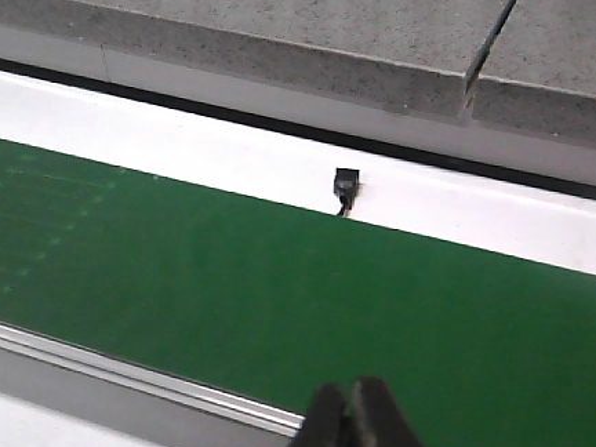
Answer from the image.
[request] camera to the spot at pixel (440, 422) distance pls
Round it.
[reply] 32 centimetres
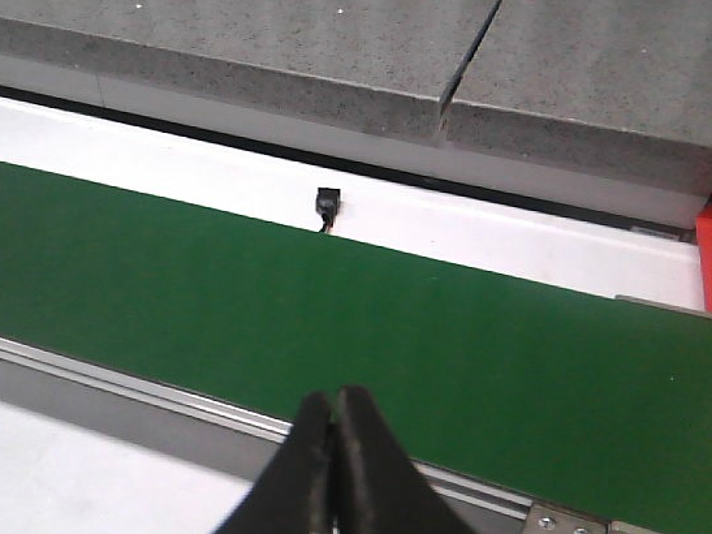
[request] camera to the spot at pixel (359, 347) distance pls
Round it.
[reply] 36 centimetres
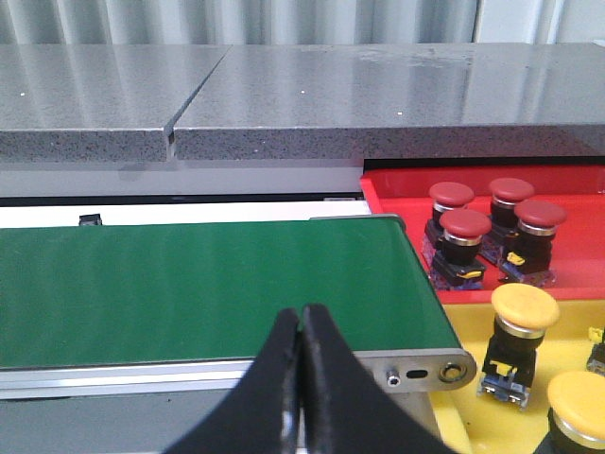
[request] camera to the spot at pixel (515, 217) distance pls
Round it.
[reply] 42 centimetres
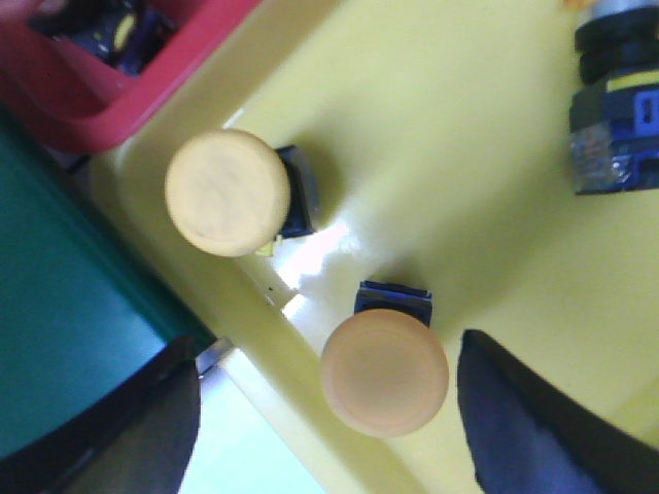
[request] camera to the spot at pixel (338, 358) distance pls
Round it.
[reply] 15 centimetres
